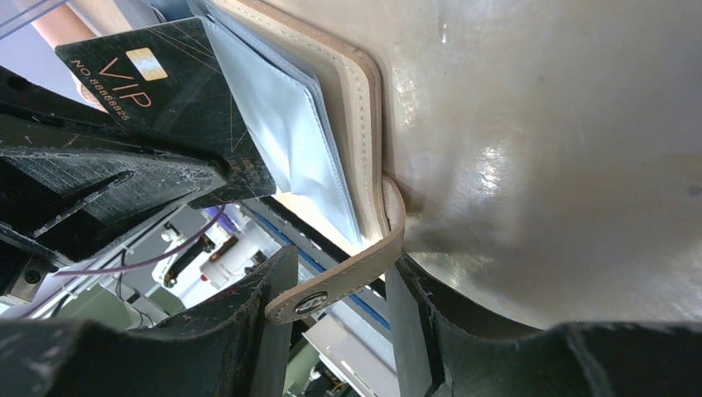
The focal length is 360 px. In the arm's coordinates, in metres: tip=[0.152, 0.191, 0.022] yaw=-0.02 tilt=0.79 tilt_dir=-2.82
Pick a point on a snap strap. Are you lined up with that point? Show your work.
Snap strap: at (348, 277)
Going straight down, the gripper lands at: (352, 239)
Gap right in the image ≈ 0.018 m
Gap up in the image ≈ 0.046 m, after correcting for the viewing angle (in raw pixels, the point is below the landing spot)
Image right, in the arm's axes = (cos(yaw), sin(yaw)) = (cos(-0.02), sin(-0.02)) = (1.000, -0.020)
Image up, in the arm's axes = (-sin(yaw), cos(yaw)) = (0.020, 1.000)
Move = gap right × image right + gap up × image up = 0.018 × (1.000, -0.020) + 0.046 × (0.020, 1.000) = (0.019, 0.046) m
Goal = tip + move = (0.152, 0.191) + (0.019, 0.046) = (0.171, 0.237) m
Distance to move = √(0.019² + 0.046²) = 0.050 m
Lined up (within 0.02 m)? 0.050 ≥ 0.02, so no
